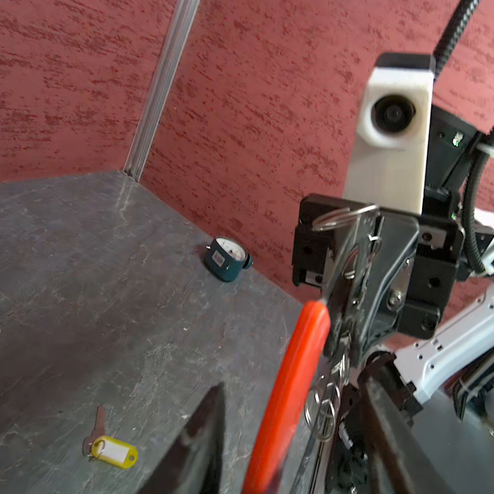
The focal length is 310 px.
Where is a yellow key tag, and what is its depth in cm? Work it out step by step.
Pixel: (114, 451)
Edge pixels: (93, 443), (136, 460)
Size in pixels = √((136 - 93)² + (460 - 443)²) = 46 px
Real size ≈ 4.9 cm
Depth = focal length × real size / size in pixels = 310 × 4.9 / 46 = 33.0 cm
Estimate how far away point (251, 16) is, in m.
0.727
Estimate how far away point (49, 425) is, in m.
0.332
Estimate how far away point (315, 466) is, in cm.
43.6
